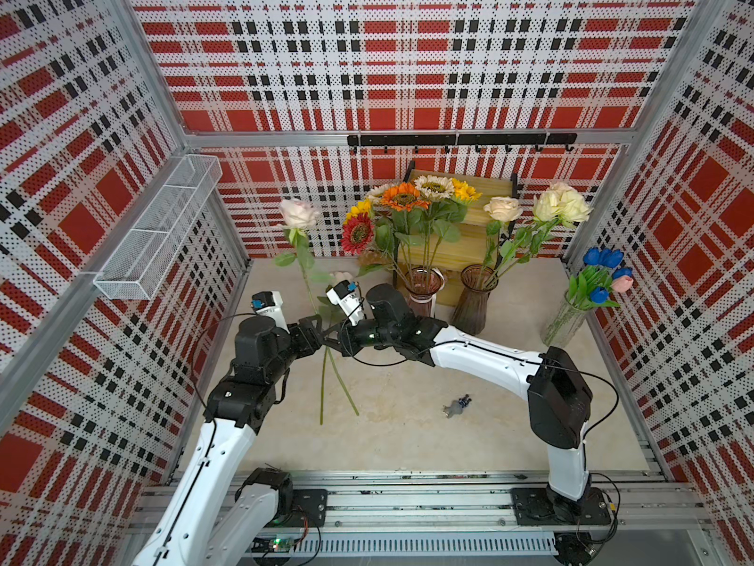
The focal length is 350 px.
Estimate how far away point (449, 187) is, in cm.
76.3
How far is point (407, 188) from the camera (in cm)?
77.8
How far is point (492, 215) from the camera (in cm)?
80.4
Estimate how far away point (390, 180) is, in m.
1.058
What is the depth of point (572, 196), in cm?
72.4
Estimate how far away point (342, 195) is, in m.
1.097
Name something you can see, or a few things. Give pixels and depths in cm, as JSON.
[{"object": "beige daisy flower", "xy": [438, 190], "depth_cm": 74.9}, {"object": "yellow flower back", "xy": [364, 205], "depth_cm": 75.4}, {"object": "orange flower in pile", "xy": [402, 198], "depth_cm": 75.2}, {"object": "clear glass vase", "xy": [571, 319], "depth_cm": 89.7}]
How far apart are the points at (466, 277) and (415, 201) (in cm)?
28.7
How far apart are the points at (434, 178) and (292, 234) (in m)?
0.343
